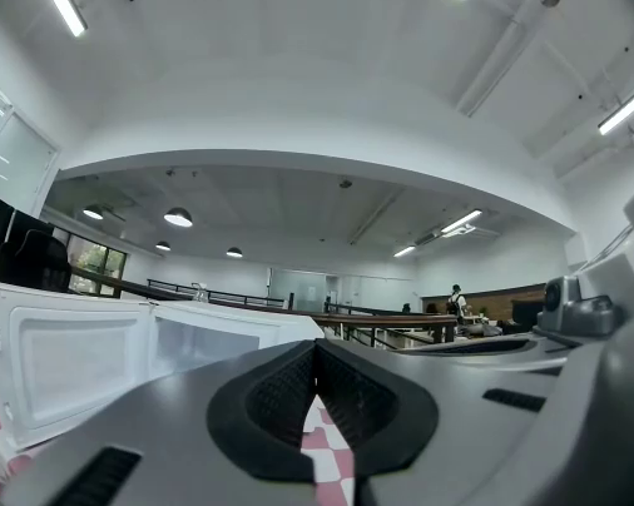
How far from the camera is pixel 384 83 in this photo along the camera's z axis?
1.684 metres

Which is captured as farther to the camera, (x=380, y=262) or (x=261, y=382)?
(x=380, y=262)

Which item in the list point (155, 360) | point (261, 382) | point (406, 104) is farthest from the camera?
point (406, 104)

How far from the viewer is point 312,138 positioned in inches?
55.38

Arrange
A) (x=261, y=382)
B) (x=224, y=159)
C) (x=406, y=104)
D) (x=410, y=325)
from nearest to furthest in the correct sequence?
1. (x=261, y=382)
2. (x=410, y=325)
3. (x=224, y=159)
4. (x=406, y=104)

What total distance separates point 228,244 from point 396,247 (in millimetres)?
4938

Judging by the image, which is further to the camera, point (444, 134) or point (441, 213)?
point (441, 213)

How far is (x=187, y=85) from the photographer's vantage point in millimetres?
1555

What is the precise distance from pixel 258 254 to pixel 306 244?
53.61 inches

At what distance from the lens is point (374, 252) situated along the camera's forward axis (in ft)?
17.550

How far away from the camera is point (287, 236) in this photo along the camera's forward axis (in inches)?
207.60

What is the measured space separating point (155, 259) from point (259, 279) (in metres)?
3.469

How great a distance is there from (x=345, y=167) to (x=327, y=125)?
432 millimetres

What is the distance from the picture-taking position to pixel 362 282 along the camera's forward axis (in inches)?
203.49

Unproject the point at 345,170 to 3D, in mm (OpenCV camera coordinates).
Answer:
(242, -692, 1505)

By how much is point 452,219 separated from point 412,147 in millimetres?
3671

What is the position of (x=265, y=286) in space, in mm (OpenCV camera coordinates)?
(-1437, 932, 5097)

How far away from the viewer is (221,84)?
155.7 cm

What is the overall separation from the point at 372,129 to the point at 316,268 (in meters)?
4.015

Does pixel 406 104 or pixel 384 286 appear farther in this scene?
pixel 384 286

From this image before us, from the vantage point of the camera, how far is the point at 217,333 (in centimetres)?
61.1

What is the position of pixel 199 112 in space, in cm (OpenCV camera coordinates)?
(-118.1, -142.9, 143.6)

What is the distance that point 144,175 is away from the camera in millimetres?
3193
